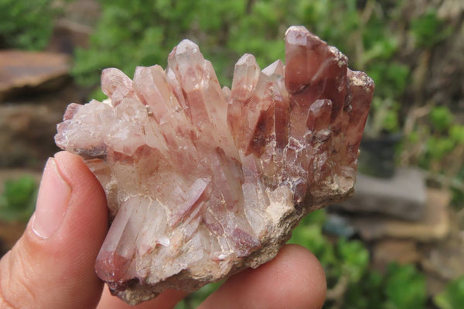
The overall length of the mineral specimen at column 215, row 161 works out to 6 centimetres.
